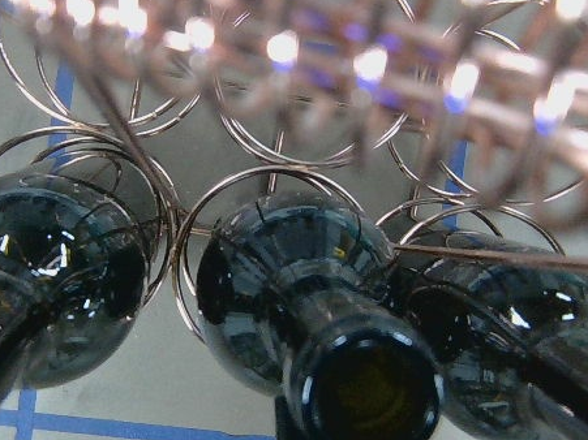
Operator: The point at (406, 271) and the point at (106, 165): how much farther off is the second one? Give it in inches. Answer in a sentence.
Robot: The front-to-back separation from the point at (406, 271) back to the point at (106, 165) is 2.7 inches.
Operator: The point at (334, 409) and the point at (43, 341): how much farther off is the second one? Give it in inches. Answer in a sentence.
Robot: The front-to-back separation from the point at (334, 409) back to the point at (43, 341) is 1.3 inches.
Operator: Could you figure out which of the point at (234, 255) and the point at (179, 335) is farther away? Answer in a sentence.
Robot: When the point at (234, 255) and the point at (179, 335) are compared by camera distance, the farther is the point at (179, 335).
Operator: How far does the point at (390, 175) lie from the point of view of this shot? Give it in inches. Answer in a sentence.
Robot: The distance between the camera and the point at (390, 175) comes out to 14.3 inches.
